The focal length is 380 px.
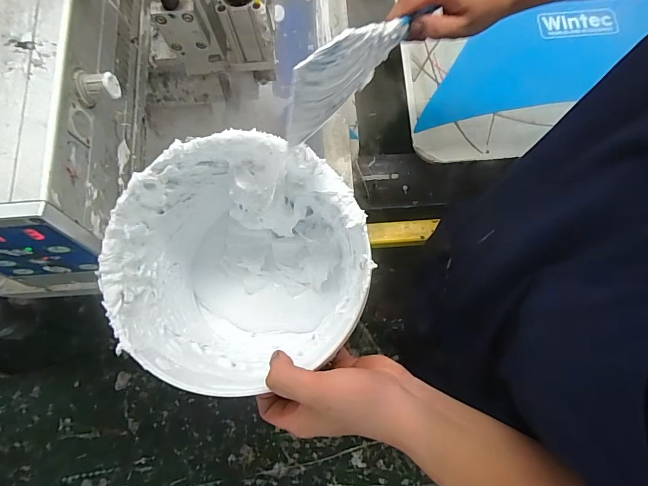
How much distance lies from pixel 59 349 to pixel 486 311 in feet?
5.04

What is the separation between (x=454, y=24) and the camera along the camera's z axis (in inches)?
15.81

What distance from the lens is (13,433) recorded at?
1310 mm

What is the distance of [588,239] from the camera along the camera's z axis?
0.21 metres

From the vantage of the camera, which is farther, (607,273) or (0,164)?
(0,164)

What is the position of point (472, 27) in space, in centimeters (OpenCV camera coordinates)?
(15.9, -23.1, 40.9)

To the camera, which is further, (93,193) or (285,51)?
(285,51)

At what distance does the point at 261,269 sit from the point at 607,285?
365 mm

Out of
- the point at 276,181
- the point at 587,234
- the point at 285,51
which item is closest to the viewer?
the point at 587,234

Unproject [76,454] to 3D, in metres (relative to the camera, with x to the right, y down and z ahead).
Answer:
(-0.815, 0.697, 1.285)

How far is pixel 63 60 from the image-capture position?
1.000ft

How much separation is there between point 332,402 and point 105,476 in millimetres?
1378

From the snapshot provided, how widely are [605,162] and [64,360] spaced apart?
1639 millimetres

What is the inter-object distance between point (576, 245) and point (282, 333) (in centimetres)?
35.6

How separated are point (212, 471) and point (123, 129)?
1.22 meters

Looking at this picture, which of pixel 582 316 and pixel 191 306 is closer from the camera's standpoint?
pixel 582 316

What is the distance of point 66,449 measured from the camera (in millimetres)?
1291

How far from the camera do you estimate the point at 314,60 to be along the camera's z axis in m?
0.28

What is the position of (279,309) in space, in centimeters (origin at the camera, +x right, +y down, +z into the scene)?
(-5.6, 8.3, 48.3)

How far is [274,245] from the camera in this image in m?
0.47

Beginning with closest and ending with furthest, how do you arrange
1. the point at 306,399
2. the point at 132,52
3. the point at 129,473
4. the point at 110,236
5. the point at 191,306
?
the point at 306,399 < the point at 110,236 < the point at 132,52 < the point at 191,306 < the point at 129,473

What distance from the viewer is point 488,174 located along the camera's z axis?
0.73m

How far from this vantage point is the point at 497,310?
300 mm
